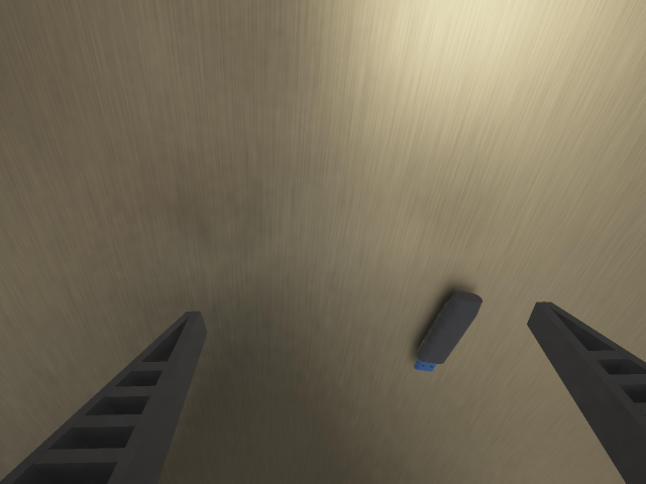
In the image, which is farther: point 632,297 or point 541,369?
point 541,369

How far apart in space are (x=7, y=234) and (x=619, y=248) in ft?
0.611

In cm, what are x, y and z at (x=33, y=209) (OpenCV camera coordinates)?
(-7.9, -0.9, 9.2)

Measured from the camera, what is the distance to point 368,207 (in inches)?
3.80

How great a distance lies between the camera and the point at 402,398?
0.152 m

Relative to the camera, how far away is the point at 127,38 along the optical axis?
2.80 inches

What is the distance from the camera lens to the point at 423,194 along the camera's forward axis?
95mm

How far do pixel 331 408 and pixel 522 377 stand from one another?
0.280 ft

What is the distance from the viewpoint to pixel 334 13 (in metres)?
0.070

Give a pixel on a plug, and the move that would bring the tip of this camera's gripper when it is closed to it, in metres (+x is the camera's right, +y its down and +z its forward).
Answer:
(447, 330), offset (0.032, 0.011, 0.028)

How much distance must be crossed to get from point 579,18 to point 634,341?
13.0cm

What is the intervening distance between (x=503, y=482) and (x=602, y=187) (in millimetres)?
204

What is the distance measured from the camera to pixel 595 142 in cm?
8.9

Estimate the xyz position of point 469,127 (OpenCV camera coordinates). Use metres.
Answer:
(0.037, -0.029, 0.085)

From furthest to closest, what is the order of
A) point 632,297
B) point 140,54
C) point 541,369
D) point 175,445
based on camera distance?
1. point 175,445
2. point 541,369
3. point 632,297
4. point 140,54

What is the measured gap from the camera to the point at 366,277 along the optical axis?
111 mm

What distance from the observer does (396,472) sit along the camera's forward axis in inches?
7.68

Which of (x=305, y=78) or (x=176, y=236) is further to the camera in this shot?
(x=176, y=236)
